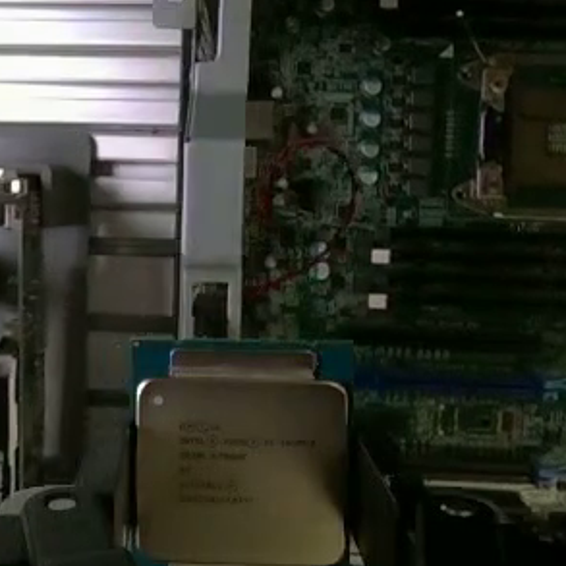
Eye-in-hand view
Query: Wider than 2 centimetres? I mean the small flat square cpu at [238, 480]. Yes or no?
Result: yes
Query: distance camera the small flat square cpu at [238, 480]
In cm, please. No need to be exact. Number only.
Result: 14
